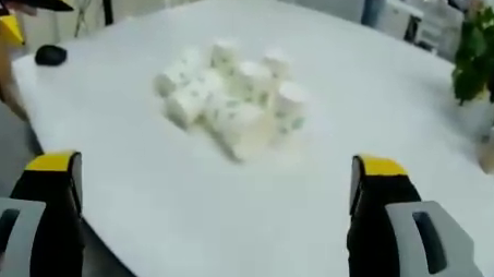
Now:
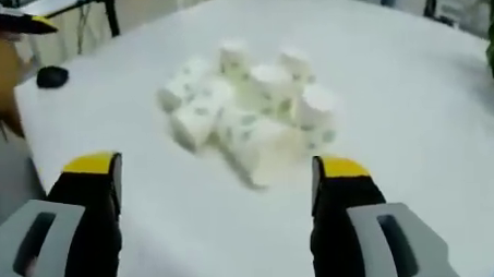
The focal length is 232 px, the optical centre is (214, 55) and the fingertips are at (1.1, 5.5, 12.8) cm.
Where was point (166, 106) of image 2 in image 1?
[161, 90]
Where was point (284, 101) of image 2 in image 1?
[263, 93]
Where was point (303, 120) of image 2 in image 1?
[278, 108]
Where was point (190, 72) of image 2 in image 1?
[186, 62]
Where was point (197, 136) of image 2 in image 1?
[190, 115]
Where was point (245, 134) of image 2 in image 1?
[231, 116]
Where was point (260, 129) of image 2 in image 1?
[242, 113]
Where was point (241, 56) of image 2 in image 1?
[231, 53]
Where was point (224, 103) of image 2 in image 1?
[213, 90]
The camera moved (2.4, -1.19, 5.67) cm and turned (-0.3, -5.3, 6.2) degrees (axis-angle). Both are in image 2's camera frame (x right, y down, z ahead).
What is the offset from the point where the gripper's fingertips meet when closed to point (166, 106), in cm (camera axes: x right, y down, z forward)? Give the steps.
Match in image 1: (161, 90)
Lens distortion: small
With the camera's turn undone = (161, 90) rotated by (0.3, 5.3, -6.2) degrees = (187, 92)
Shift in x = 187 - 166 = 21 px
Pixels from centre = 187 - 214 = -27 px
Depth = (focal length * move right - pixels from centre * move ahead) / shift = (232 * 2.4 - (-27) * 5.67) / 21 = (556.8 - (-153.09)) / 21 = 709.89 / 21 = 33.8 cm
Right of the camera ~ -7.3 cm
Down from the camera ~ 7.7 cm
Offset = (right, down, depth) - fingertips = (-7.3, 7.7, 33.8) - (1.1, 5.5, 12.8) = (-8.4, 2.2, 21.0) cm
Would the fingertips close on that exact spot? no
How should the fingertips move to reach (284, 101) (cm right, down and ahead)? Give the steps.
Match in image 1: (263, 93)
Lens distortion: too large to triangulate
Depth ~ 27.2 cm
Right of the camera ~ 8.5 cm
Down from the camera ~ 5.7 cm
Offset = (right, down, depth) - fingertips = (8.5, 5.7, 27.2) - (1.1, 5.5, 12.8) = (7.4, 0.2, 14.4) cm
Would the fingertips close on that exact spot? no
